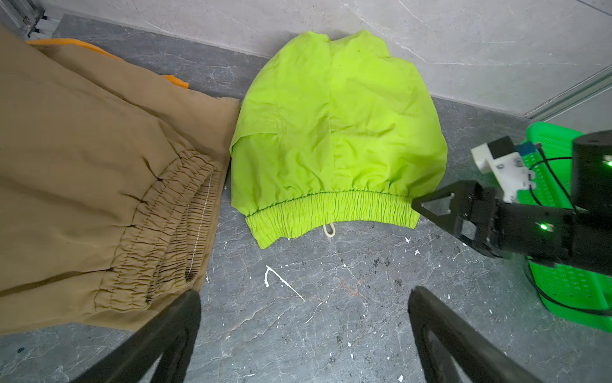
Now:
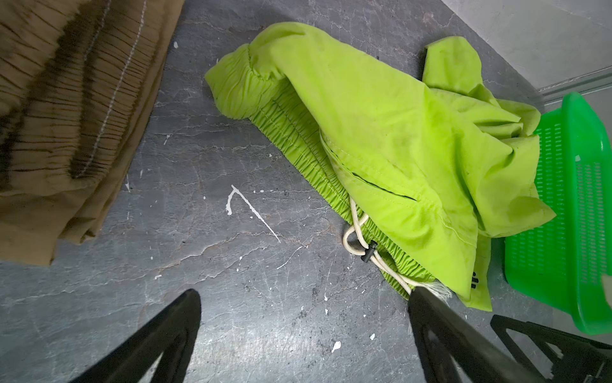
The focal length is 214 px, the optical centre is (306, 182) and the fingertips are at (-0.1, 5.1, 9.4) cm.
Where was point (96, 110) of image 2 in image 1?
[191, 240]
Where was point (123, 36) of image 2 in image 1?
[201, 196]
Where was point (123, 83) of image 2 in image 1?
[203, 221]
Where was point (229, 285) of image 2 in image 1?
[273, 339]
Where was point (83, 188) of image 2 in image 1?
[188, 286]
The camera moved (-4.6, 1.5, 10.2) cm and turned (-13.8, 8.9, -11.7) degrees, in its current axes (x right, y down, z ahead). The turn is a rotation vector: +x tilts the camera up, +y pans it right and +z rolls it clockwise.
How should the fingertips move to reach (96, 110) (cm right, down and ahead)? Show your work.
Same point in image 1: (191, 240)
Lens distortion: small, but non-square pixels can throw off triangulation
Estimated depth ≈ 13.9 cm
Right of the camera ≈ -13.6 cm
Down from the camera ≈ -4.3 cm
Offset = (right, down, depth) - fingertips = (-13.6, -4.3, 13.9) - (-0.1, 5.1, 9.4) = (-13.5, -9.4, 4.5) cm
Between the fingers? no
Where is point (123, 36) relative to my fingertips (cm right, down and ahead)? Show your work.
Same point in image 1: (201, 196)
Lens distortion: small, but non-square pixels can throw off triangulation
Estimated depth ≈ 15.0 cm
Right of the camera ≈ -12.9 cm
Down from the camera ≈ -9.6 cm
Offset = (right, down, depth) - fingertips = (-12.9, -9.6, 15.0) - (-0.1, 5.1, 9.4) = (-12.8, -14.7, 5.6) cm
Between the fingers? no
